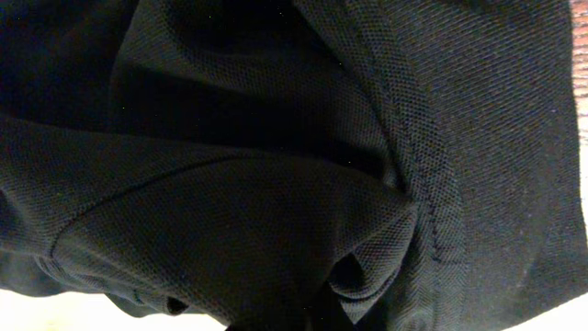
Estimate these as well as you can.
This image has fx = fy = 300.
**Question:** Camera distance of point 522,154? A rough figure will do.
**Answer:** 10 cm

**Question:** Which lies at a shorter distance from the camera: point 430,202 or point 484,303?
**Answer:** point 430,202

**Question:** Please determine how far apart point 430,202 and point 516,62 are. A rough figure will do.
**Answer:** 5 cm

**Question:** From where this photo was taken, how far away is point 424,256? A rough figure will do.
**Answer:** 10 cm

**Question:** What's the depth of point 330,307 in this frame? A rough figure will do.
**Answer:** 6 cm

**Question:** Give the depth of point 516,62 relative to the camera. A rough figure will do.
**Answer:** 9 cm

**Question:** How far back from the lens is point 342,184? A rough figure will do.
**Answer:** 9 cm

